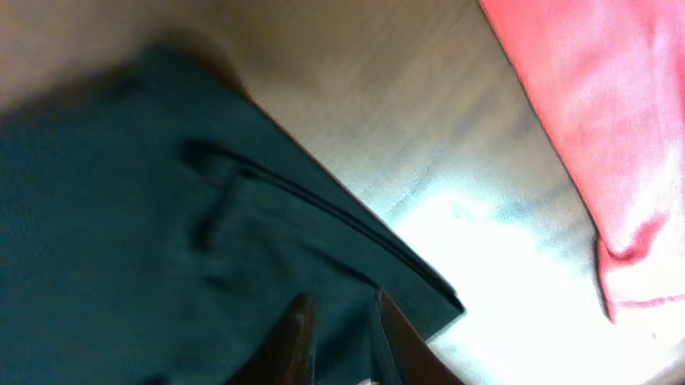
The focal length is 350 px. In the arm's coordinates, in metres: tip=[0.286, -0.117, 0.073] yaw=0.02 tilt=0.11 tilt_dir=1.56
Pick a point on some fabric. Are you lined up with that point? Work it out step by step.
Fabric: at (595, 49)
Going straight down, the gripper lands at: (339, 209)
Offset right in the image: about 0.106 m
Offset up in the image: about 0.074 m
Image right, in the arm's axes = (cos(yaw), sin(yaw)) = (cos(0.02), sin(0.02)) = (1.000, 0.020)
Image up, in the arm's axes = (-sin(yaw), cos(yaw)) = (-0.020, 1.000)
Move = offset right * image right + offset up * image up = 0.106 * (1.000, 0.020) + 0.074 * (-0.020, 1.000) = (0.105, 0.076) m
Target = tip + move = (0.286, -0.117) + (0.105, 0.076) = (0.391, -0.041) m
Distance to move = sqrt(0.105^2 + 0.076^2) = 0.130 m
Lined up (within 0.02 m)? 0.130 >= 0.02, so no
